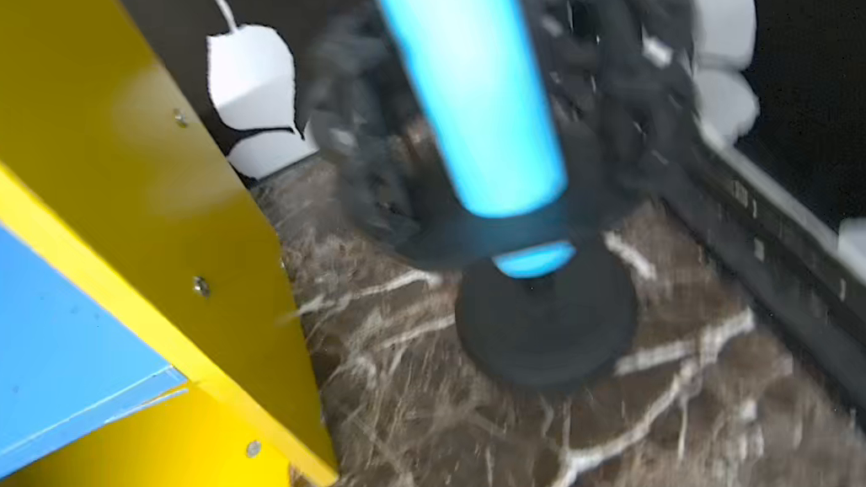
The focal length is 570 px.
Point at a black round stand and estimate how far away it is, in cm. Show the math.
Pixel: (544, 332)
Edges: (459, 338), (637, 301)
Size in pixels = sqrt((637 - 459)**2 + (338 - 301)**2) = 182 px
Real size ~ 10.6 cm
Depth = focal length * real size / size in pixels = 570 * 10.6 / 182 = 33.2 cm
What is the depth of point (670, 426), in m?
0.300
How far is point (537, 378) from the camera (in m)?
0.321
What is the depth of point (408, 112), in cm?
16.0
